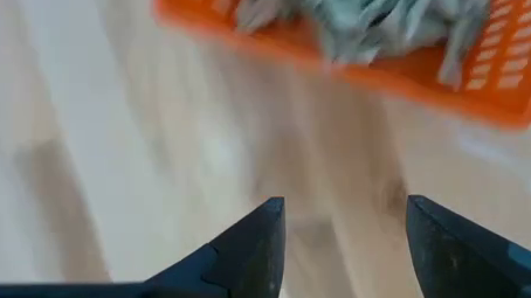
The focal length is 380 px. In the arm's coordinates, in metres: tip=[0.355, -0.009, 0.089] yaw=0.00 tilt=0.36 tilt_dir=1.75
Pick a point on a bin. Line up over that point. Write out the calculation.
Bin: pixel (500, 62)
Spot straight below the gripper: (346, 183)
Offset right in the image ~ 0.068 m
Offset up in the image ~ 0.057 m
Image right, in the arm's axes = (cos(yaw), sin(yaw)) = (cos(0.00), sin(0.00)) = (1.000, 0.000)
Image up, in the arm's axes = (-sin(yaw), cos(yaw)) = (0.000, 1.000)
Move = offset right * image right + offset up * image up = 0.068 * (1.000, 0.000) + 0.057 * (0.000, 1.000) = (0.068, 0.057) m
Goal = tip + move = (0.355, -0.009) + (0.068, 0.057) = (0.423, 0.048) m
Length of the move = sqrt(0.068**2 + 0.057**2) = 0.089 m
Lined up before moving (within 0.02 m)? 0.089 >= 0.02, so no
